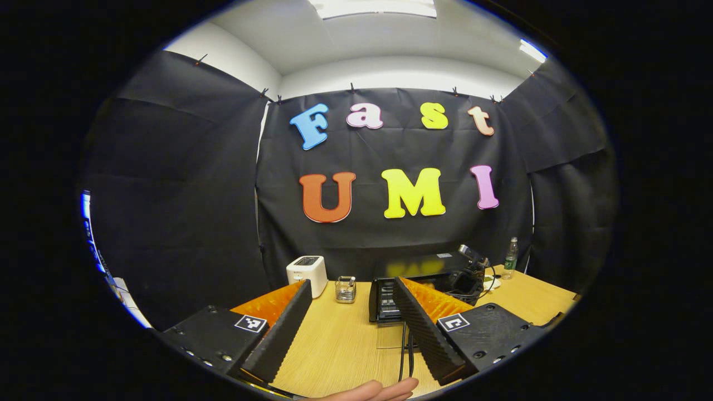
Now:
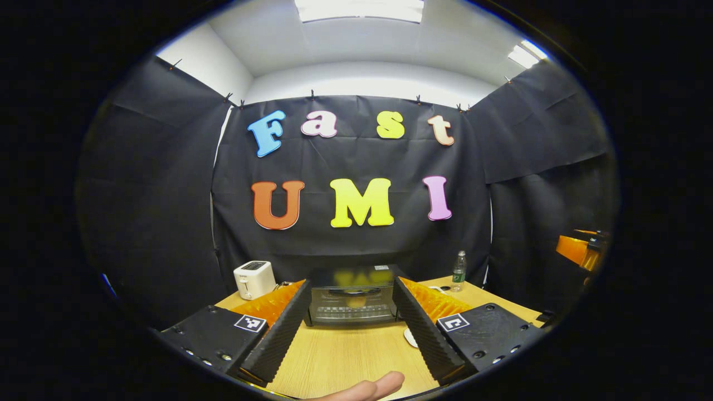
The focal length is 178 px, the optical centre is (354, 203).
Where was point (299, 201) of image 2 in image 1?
[351, 192]
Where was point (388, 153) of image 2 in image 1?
[435, 143]
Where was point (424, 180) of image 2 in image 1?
[472, 170]
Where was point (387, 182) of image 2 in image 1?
[437, 172]
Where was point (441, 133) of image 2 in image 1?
[481, 124]
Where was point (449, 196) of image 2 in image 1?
[495, 185]
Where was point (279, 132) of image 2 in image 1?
[324, 125]
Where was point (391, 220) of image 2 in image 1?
[443, 209]
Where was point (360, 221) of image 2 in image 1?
[413, 211]
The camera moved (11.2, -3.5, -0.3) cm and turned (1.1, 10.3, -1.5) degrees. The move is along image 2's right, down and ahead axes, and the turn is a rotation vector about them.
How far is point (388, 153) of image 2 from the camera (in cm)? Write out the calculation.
Match in image 1: (435, 143)
Lens distortion: too large to triangulate
Depth by eye ≈ 98.1 cm
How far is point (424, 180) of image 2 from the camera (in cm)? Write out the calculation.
Match in image 1: (472, 170)
Lens distortion: too large to triangulate
Depth by eye ≈ 94.5 cm
